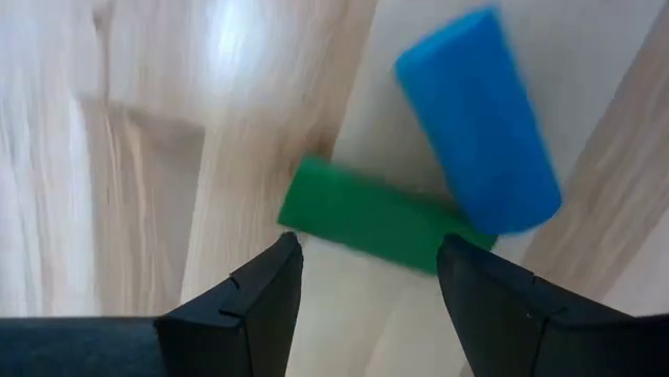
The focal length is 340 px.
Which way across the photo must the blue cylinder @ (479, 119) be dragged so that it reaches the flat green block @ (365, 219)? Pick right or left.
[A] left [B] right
A

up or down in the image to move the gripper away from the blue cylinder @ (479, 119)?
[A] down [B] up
A

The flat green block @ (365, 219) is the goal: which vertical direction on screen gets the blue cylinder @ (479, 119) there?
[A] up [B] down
B

